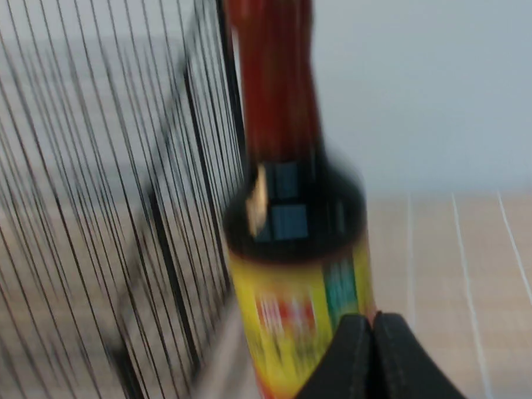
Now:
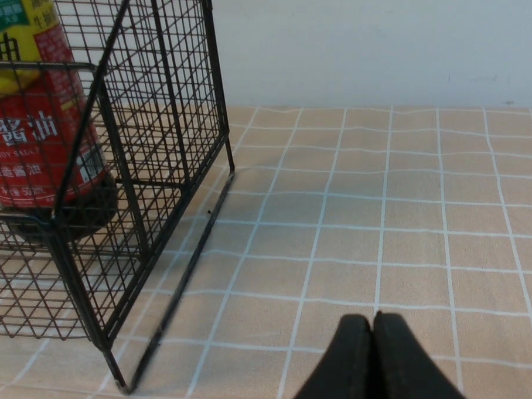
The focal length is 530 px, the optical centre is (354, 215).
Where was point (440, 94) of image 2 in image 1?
[457, 188]
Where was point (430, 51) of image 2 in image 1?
[443, 152]
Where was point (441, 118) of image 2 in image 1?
[461, 210]
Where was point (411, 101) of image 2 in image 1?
[431, 197]
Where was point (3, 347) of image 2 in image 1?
out of view
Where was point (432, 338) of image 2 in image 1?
out of view
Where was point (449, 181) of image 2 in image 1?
[474, 270]
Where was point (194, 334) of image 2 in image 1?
out of view
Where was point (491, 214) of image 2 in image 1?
[517, 299]
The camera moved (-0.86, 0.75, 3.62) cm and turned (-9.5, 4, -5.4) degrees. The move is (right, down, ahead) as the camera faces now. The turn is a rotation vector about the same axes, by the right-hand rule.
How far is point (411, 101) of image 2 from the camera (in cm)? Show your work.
In image 1: (431, 197)
Lens distortion: small
With the camera's turn undone = (431, 197) rotated by (9.5, -4, 5.4) degrees = (400, 114)
Disparity in y = 114 - 101 = 13 px
Pixels from centre = 114 - 215 = -101 px
Depth = (focal length · move down - pixels from centre · move ahead) / disparity = (530 · 0.75 - (-101) · 3.62) / 13 = (397.5 - (-365.62)) / 13 = 763.12 / 13 = 58.7 cm
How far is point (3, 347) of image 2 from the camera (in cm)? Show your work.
In image 1: out of view, so can't triangulate
Depth ≈ 32.9 cm
